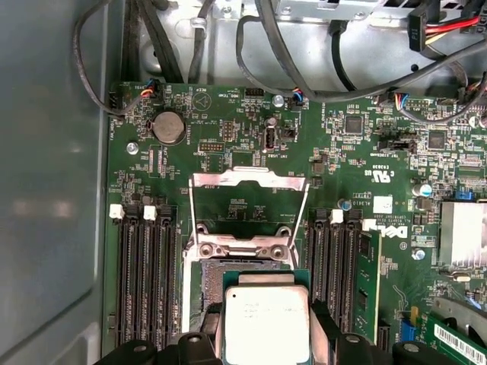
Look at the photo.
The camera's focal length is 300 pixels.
[request] x, y, z in mm of the socket relative to the camera (x right, y down, z forward)?
[reply] (-24, 61, 195)
[request] quick one: x, y, z of the round coin battery from the camera in mm? axes x right, y down, z forward.
[reply] (-47, -38, 190)
[request] With axes x right, y down, z forward, give the vector in mm that goes from the camera to the chip.
[reply] (10, 60, 131)
